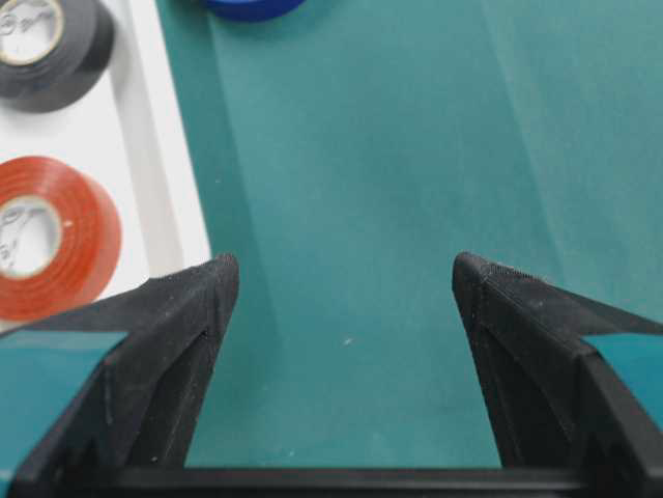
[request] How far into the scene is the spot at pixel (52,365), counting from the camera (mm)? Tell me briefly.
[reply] Roughly 91 millimeters.
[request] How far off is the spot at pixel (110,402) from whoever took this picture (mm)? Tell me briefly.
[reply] Close to 93 millimeters.
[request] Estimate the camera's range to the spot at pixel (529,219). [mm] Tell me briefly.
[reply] Looks like 279 millimeters.
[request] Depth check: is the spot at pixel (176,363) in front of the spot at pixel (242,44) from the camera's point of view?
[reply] yes
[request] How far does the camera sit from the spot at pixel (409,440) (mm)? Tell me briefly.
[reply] It's about 271 millimeters away.
